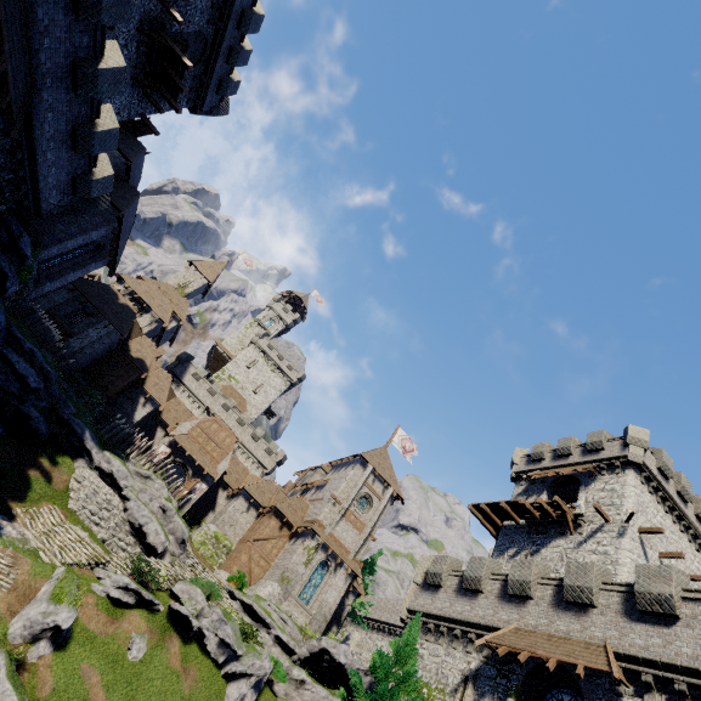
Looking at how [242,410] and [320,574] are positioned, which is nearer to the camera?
[320,574]

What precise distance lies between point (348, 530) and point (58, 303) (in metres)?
31.9

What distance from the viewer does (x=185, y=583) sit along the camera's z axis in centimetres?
2336

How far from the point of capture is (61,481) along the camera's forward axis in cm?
2505

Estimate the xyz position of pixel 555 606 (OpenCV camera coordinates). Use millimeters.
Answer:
(9324, 11636, 17531)

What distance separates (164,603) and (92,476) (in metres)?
9.98

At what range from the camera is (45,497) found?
23.8m

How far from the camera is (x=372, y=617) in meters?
45.4

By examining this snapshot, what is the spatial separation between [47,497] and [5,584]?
8.11m

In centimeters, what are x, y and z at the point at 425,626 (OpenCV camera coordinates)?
(435, 1589, 2239)

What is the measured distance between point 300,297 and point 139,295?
136ft

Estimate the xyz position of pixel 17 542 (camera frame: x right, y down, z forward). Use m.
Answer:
(-16.10, 9.29, 19.14)

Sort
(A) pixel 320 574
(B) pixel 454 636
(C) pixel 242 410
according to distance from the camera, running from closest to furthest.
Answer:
(B) pixel 454 636
(A) pixel 320 574
(C) pixel 242 410

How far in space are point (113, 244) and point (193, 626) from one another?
2358cm

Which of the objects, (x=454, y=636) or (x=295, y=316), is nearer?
(x=454, y=636)

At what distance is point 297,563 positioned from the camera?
112ft

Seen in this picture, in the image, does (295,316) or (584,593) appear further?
(295,316)

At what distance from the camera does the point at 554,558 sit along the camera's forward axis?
2626 cm

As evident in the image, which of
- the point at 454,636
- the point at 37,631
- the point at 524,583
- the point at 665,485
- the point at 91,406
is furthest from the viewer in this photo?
the point at 91,406

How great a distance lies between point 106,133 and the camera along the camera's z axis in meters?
17.4

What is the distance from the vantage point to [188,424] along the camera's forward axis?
3910 cm

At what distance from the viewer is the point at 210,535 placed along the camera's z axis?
36121 millimetres

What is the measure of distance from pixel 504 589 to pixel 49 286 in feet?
106
